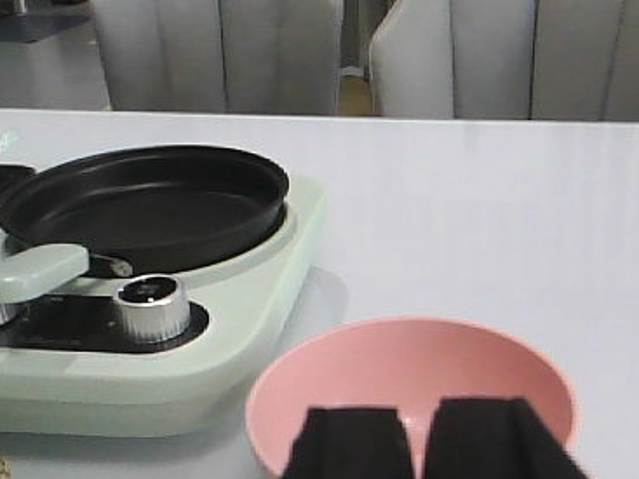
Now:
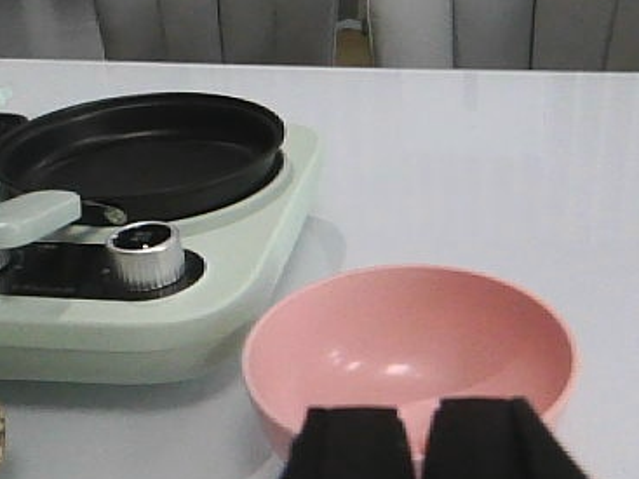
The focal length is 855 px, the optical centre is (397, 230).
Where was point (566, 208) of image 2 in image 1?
[566, 258]
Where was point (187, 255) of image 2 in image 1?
[192, 307]
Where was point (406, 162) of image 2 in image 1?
[408, 213]
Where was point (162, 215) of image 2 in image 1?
[167, 267]
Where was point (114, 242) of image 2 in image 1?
[120, 295]
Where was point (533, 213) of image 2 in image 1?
[533, 263]
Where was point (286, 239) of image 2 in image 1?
[289, 291]
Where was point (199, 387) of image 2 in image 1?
[202, 439]
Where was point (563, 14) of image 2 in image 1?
[561, 65]
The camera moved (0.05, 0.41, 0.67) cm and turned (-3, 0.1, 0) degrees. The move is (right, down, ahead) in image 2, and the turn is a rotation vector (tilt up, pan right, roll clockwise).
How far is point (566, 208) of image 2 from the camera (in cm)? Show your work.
In image 1: (566, 258)
Lens distortion: small
Corrected for the turn = (566, 258) rotated by (3, -0.1, 0) degrees = (564, 213)
Shift in y = 213 - 208 = 5 px, too small to triangulate
Depth ≈ 58.9 cm
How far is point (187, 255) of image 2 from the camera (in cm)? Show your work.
In image 1: (192, 307)
Lens distortion: small
Corrected for the turn = (192, 307) rotated by (3, -0.1, 0) degrees = (191, 262)
Shift in y = 262 - 255 = 7 px, too small to triangulate
Depth ≈ 40.6 cm
